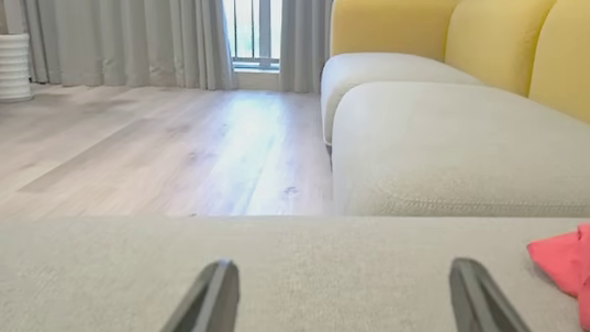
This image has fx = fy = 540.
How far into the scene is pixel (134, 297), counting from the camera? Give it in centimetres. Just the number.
36.1

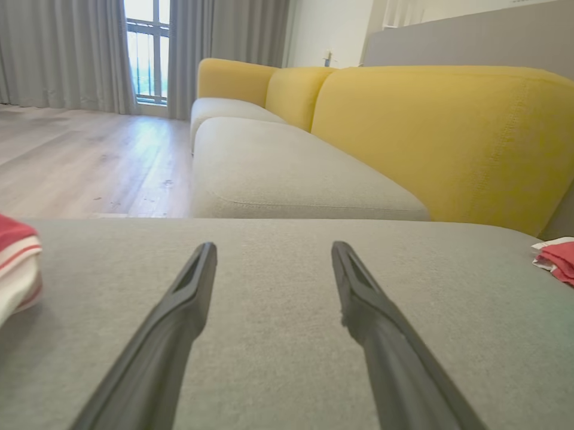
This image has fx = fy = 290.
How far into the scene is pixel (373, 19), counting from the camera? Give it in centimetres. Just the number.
170.4

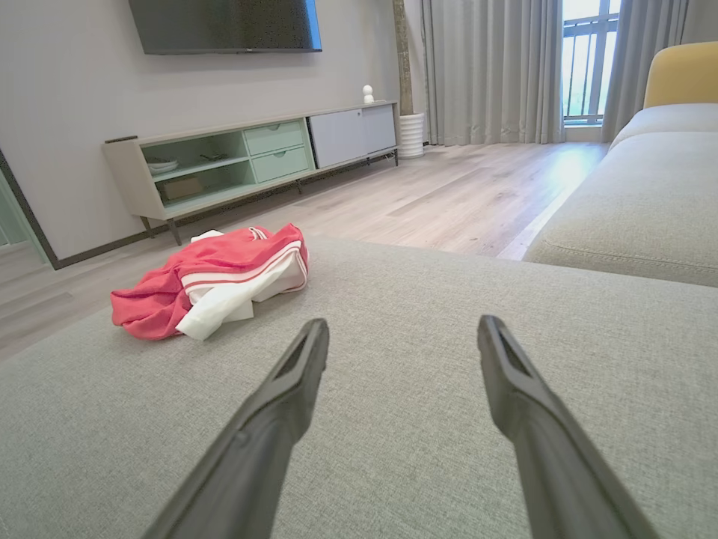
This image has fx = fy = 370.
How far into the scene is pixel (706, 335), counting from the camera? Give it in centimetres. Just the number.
24.1

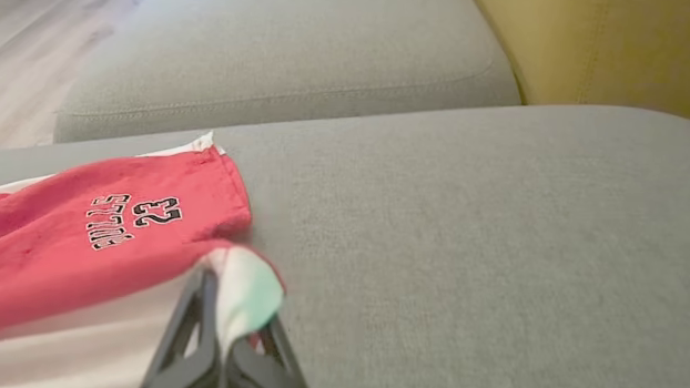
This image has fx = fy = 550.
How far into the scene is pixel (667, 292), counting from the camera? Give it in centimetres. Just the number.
30.2

